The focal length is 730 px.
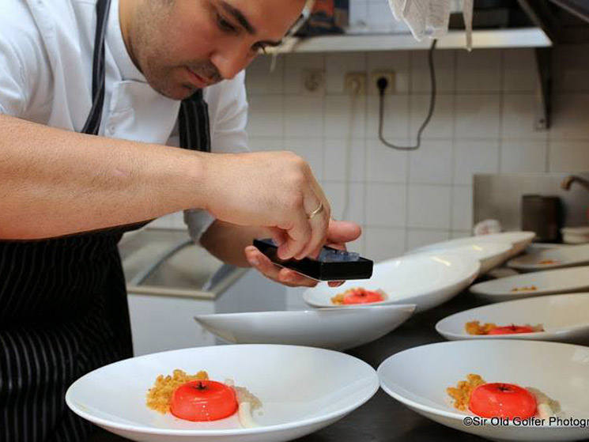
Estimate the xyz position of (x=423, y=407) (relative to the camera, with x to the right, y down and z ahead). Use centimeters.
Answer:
(13, 19, 75)

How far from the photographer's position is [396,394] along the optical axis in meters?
0.79

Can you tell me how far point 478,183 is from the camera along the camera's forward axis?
2718mm

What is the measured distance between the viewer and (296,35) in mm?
2651

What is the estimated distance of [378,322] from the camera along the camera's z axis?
102cm

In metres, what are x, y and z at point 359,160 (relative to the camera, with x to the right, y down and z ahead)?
(0.27, -0.25, 3.04)

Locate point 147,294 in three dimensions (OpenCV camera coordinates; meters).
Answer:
(-0.51, 0.25, 2.53)

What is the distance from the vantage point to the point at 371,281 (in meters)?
1.55

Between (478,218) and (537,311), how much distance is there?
4.99ft

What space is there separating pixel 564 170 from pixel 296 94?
1.11 meters

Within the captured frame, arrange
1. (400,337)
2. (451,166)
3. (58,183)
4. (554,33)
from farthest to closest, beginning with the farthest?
(451,166), (554,33), (400,337), (58,183)

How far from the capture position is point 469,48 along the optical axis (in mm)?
1179

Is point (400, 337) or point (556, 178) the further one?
point (556, 178)

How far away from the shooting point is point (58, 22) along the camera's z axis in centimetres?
105

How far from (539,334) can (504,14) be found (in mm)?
1728

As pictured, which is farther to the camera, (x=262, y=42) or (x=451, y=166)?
(x=451, y=166)

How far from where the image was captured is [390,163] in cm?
299

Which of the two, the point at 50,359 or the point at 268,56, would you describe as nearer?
the point at 50,359

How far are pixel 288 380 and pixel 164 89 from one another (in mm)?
548

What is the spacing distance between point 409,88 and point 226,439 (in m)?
2.39

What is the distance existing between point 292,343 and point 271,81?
216 centimetres

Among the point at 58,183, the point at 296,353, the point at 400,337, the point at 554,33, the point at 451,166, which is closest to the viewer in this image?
the point at 58,183

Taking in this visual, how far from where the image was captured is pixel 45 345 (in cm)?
114
